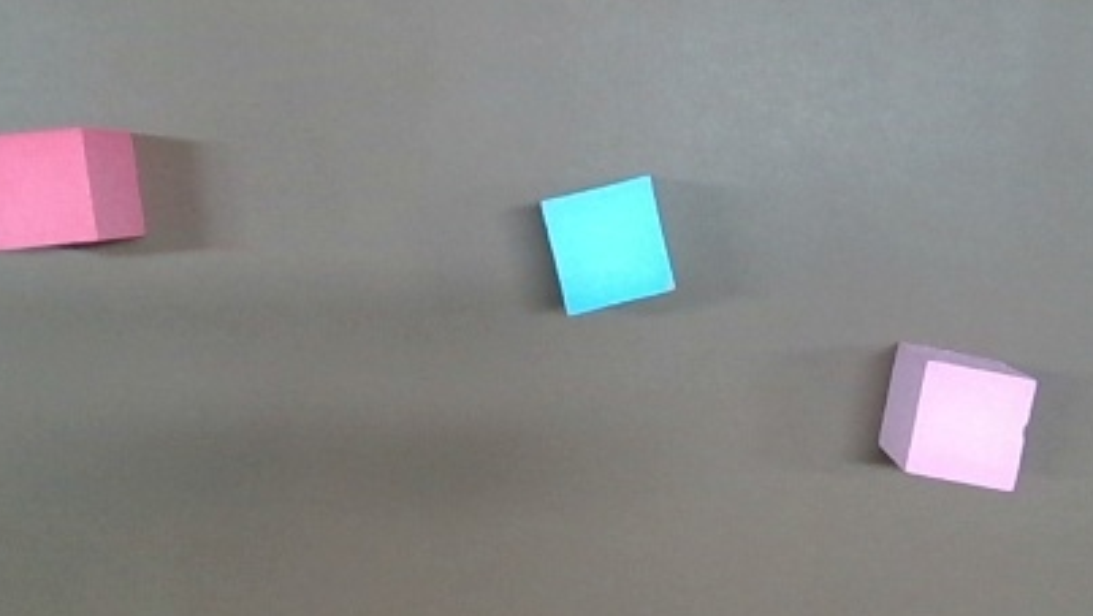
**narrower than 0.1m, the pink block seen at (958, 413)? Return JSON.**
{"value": true}

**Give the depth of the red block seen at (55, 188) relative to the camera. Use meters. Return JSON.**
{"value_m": 0.529}

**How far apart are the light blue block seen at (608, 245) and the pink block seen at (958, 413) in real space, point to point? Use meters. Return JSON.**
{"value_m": 0.203}

